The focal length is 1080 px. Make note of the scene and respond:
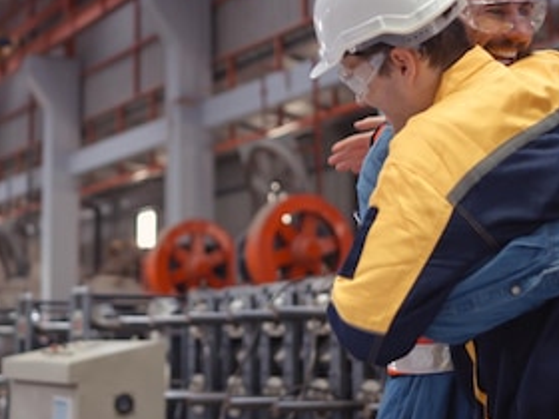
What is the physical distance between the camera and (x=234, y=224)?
55.4ft

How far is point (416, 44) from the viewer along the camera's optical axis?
1689 millimetres

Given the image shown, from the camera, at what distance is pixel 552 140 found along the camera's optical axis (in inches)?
63.6

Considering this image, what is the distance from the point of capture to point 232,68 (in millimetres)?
13501

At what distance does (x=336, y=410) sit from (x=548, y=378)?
18.0 feet

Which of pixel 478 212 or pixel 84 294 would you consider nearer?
pixel 478 212

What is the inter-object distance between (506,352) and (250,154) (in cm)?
1047

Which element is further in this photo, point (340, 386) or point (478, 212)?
point (340, 386)

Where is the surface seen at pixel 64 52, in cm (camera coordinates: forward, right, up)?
(1771, -355, 259)

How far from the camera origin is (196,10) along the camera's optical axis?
13.9 metres

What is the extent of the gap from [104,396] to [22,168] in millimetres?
13582

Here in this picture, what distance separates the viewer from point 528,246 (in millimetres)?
1563

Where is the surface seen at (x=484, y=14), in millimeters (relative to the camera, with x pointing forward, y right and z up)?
(1984, 372, 354)

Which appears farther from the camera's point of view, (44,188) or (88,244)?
(88,244)

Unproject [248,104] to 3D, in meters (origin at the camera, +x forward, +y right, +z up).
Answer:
(12.35, -0.36, 1.20)

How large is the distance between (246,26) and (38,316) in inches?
185

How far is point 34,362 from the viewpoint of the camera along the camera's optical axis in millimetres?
6922

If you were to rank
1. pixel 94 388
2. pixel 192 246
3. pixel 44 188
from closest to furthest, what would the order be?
pixel 94 388, pixel 192 246, pixel 44 188

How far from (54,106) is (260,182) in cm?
582

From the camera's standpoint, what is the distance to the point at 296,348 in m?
7.72

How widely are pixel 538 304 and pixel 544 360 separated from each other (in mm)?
96

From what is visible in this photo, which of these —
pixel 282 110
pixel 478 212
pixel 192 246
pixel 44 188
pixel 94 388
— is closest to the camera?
pixel 478 212

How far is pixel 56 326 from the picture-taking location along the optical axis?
10035mm
